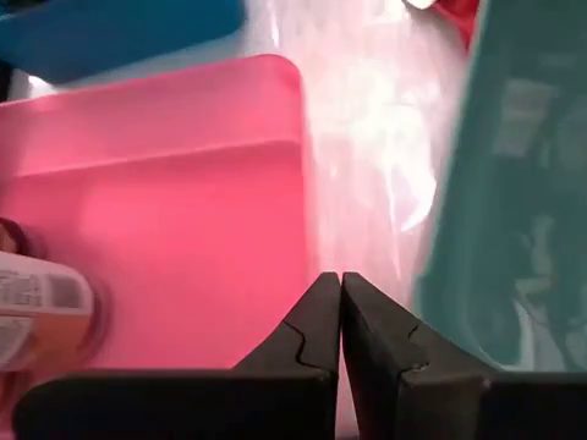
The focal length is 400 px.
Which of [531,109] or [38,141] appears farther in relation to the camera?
[38,141]

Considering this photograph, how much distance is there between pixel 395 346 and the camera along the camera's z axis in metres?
0.065

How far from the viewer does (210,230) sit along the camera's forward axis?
0.244m

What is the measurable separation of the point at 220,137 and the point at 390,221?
11.7 cm

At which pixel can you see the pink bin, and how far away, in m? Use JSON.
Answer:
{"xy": [193, 183], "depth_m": 0.255}

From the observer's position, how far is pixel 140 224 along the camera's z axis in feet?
0.843

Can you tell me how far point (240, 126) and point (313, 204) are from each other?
6.5 cm

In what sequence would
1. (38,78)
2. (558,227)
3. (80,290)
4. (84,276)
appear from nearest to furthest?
(558,227) < (80,290) < (84,276) < (38,78)

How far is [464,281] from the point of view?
0.203 metres

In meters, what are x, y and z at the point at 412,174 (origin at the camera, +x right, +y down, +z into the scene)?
(0.069, -0.026, 0.225)

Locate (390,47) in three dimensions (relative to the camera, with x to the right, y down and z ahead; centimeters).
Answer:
(6.2, -11.1, 25.1)

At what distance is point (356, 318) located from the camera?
0.270 feet

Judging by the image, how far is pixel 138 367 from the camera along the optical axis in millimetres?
231

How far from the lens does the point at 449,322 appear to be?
200 mm

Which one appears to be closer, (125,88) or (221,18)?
(125,88)

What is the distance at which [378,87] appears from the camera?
0.245 metres

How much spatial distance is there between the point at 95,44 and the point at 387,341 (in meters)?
0.290

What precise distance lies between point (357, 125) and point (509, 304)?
0.131m
